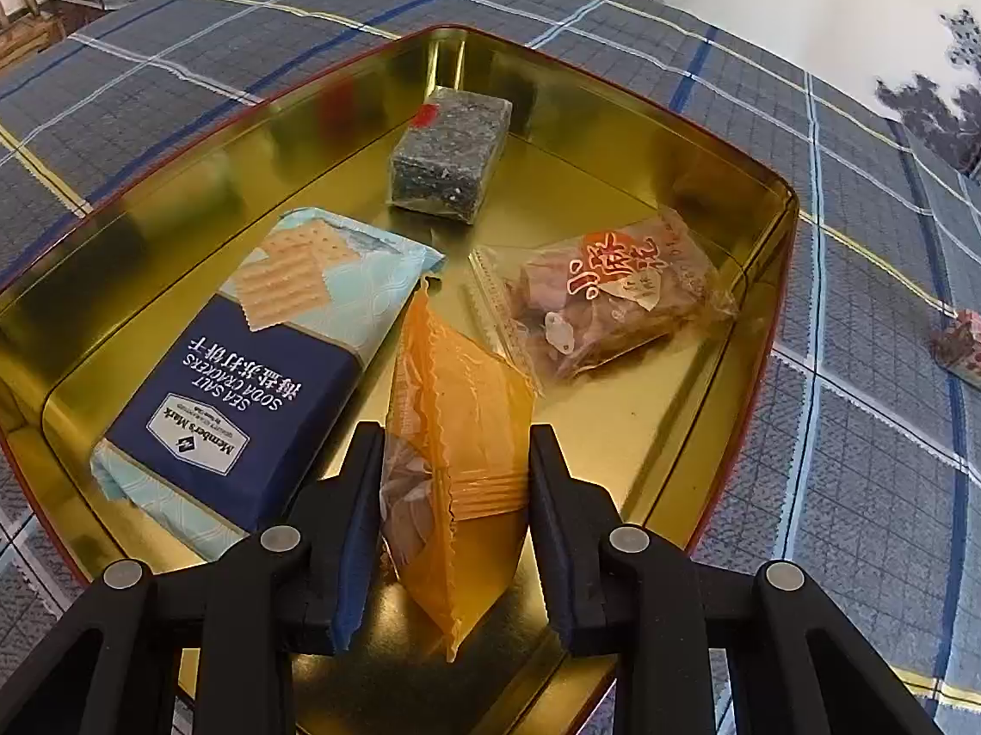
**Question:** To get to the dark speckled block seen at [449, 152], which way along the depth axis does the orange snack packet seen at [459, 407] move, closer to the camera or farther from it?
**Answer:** Farther

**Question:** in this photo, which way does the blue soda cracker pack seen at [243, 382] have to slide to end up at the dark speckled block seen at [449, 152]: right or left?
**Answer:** Right

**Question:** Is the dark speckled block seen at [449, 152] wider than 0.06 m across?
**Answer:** No

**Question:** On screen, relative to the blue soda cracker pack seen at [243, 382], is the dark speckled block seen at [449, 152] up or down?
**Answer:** Up

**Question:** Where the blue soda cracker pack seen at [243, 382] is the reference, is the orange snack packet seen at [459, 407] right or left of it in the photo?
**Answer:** Right

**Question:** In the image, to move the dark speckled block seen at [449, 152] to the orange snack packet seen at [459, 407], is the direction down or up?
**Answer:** Down

